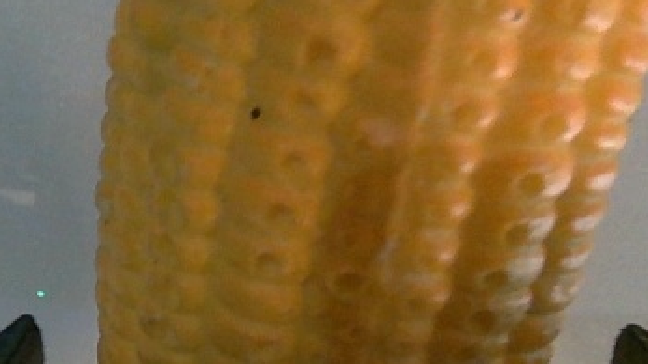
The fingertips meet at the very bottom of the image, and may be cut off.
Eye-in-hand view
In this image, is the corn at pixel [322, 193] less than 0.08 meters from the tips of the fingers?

Yes.

